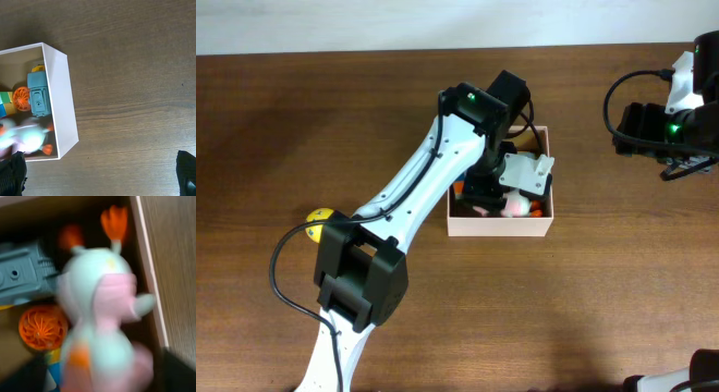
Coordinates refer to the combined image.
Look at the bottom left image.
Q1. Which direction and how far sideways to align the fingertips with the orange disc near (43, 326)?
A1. Close to 6.4 cm left.

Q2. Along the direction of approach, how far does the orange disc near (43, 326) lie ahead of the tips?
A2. Looks like 7.7 cm.

